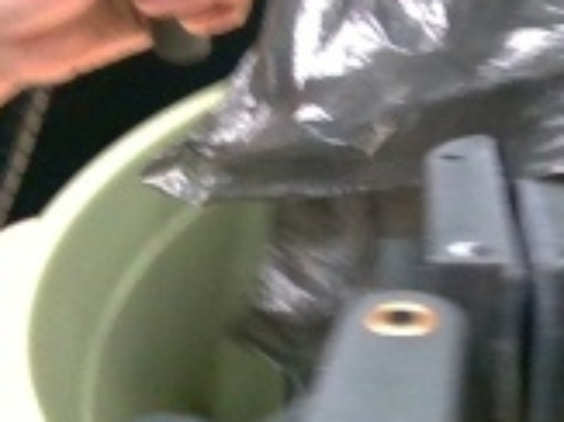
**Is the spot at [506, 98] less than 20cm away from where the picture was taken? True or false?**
true

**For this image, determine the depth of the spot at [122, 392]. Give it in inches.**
8.7in

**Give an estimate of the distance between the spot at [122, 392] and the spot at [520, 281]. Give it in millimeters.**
162mm

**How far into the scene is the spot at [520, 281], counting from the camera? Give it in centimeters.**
7.9cm

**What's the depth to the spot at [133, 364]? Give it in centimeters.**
22.8cm

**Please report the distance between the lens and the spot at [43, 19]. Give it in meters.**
0.290m

